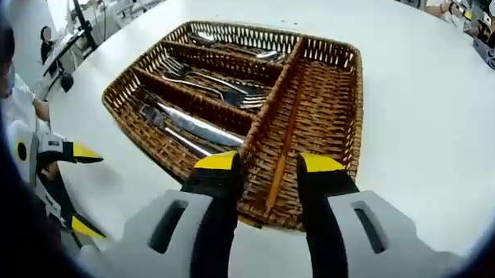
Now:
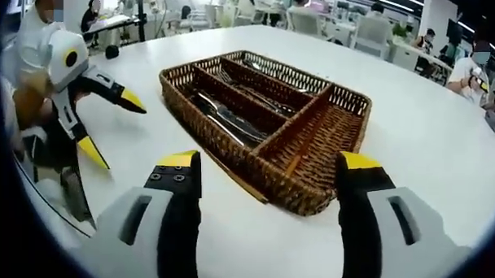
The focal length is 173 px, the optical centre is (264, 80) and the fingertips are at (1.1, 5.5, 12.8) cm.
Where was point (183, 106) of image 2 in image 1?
[134, 131]
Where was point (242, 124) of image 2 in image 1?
[203, 131]
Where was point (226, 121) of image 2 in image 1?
[186, 131]
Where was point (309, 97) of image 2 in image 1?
[278, 68]
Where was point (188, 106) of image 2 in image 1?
[139, 127]
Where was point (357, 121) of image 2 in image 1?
[346, 78]
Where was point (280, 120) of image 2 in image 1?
[245, 119]
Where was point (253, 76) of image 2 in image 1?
[203, 56]
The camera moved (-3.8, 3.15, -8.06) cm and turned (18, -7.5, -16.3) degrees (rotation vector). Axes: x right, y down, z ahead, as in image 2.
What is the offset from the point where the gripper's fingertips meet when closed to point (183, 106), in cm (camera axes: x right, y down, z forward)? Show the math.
In image 1: (134, 131)
Lens distortion: too large to triangulate
Estimated depth ≈ 23.7 cm
Right of the camera ≈ -12.2 cm
Down from the camera ≈ 3.9 cm
Offset = (right, down, depth) - fingertips = (-12.2, 3.9, 23.7) - (1.1, 5.5, 12.8) = (-13.3, -1.6, 10.9) cm
Between the fingers? no
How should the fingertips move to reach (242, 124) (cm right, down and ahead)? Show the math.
In image 1: (203, 131)
Lens distortion: small
Without the rotation = (203, 131) rotated by (-18, 7.5, 16.3) degrees = (200, 174)
Parallax in y = 174 - 124 = 50 px
Pixels from centre = 174 - 80 = 94 px
Depth = (focal length · move down - pixels from centre · move ahead) / parallax = (173 · 3.15 - 94 · (-8.06)) / 50 = (544.95 - (-757.64)) / 50 = 1302.59 / 50 = 26.1 cm
Right of the camera ≈ -3.5 cm
Down from the camera ≈ 6.8 cm
Offset = (right, down, depth) - fingertips = (-3.5, 6.8, 26.1) - (1.1, 5.5, 12.8) = (-4.6, 1.3, 13.3) cm
Between the fingers? no
